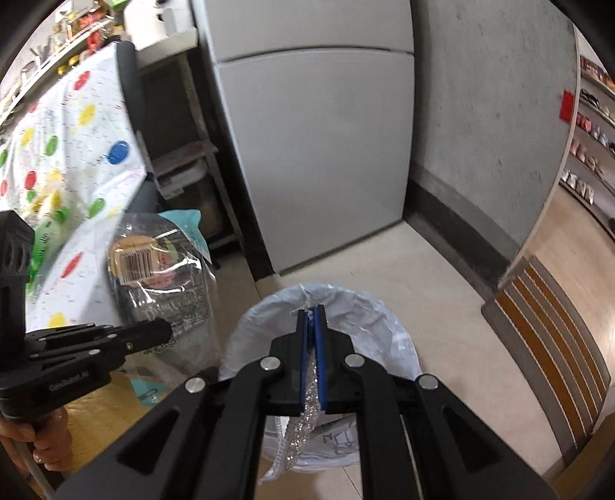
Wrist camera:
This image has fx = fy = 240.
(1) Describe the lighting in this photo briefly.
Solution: fairly even indoor light
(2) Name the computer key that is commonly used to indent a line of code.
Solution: Tab
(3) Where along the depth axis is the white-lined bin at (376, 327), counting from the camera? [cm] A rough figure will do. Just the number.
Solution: 34
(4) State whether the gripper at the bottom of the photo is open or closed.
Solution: closed
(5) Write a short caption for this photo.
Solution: Gripper over a lined bin in a kitchen
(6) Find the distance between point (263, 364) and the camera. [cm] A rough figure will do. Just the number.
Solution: 8
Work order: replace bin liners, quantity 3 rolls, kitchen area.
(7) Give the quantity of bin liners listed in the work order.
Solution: 3 rolls
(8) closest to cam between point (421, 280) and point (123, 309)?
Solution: point (123, 309)
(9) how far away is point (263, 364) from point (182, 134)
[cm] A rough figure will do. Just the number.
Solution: 99
